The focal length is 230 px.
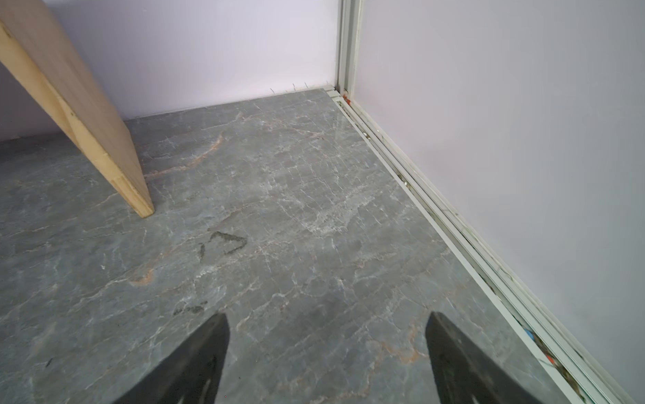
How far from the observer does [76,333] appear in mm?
204

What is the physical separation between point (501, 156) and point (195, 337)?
31.0 cm

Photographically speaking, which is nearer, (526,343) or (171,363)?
(171,363)

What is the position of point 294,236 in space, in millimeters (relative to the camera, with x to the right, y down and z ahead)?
(-31, 36, 264)

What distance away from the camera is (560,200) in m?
0.21

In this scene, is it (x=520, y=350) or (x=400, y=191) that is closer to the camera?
(x=520, y=350)

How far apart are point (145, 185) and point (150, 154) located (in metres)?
0.07

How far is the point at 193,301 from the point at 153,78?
1.254 ft

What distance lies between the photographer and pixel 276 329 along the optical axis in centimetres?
20.6

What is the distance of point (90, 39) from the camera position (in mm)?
347

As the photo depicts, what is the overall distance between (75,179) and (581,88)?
554 millimetres

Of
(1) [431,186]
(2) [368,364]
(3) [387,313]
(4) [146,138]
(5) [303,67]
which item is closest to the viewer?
(2) [368,364]

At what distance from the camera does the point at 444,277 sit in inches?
9.33

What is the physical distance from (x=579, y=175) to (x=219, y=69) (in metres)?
0.52

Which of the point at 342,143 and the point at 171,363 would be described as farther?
the point at 342,143

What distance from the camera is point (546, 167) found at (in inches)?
8.49

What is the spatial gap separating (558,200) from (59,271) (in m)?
0.49

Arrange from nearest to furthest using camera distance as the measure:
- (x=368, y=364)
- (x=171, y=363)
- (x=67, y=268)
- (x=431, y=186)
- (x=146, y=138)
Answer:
1. (x=171, y=363)
2. (x=368, y=364)
3. (x=67, y=268)
4. (x=431, y=186)
5. (x=146, y=138)

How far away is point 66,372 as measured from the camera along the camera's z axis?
0.617 ft

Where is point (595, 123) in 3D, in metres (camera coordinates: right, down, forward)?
(0.218, -0.059, 0.178)

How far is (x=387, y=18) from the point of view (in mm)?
352

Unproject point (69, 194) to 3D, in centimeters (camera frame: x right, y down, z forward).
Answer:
(-31.6, -0.9, 29.6)

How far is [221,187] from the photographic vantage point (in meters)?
0.31
